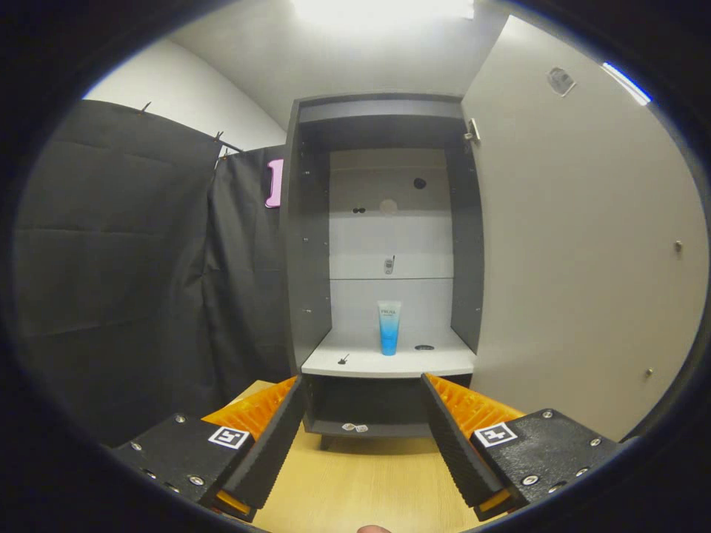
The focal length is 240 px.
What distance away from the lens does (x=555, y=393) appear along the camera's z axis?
0.582ft

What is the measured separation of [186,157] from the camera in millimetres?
861

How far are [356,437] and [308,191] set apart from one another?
24.76 inches

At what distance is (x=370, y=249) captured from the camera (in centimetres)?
65.4

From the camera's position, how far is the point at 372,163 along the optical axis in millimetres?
667

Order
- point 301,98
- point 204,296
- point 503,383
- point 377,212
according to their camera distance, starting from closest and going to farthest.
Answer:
point 503,383 → point 301,98 → point 377,212 → point 204,296

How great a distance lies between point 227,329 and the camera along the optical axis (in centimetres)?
93.8

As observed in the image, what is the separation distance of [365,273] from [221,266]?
714 millimetres

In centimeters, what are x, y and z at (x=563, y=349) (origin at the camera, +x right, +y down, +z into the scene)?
(22.7, 10.3, 17.7)

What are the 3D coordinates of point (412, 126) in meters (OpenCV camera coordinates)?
(0.128, -0.377, 0.468)

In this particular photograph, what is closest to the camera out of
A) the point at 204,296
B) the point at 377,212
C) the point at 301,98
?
the point at 301,98

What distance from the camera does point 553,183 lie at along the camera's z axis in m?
0.181

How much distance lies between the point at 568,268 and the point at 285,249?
0.400 m

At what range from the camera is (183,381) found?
2.292 feet

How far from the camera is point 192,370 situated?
0.762m

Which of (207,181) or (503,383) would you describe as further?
(207,181)

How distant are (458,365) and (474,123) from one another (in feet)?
1.715

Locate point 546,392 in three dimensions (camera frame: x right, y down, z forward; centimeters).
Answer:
(22.5, 17.1, 18.1)

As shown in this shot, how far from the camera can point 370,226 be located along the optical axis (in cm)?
65.9

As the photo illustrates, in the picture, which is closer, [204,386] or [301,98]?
[301,98]

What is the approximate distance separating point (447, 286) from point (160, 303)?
1038mm

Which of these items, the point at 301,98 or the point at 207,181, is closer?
the point at 301,98

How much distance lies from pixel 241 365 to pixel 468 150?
1186 millimetres
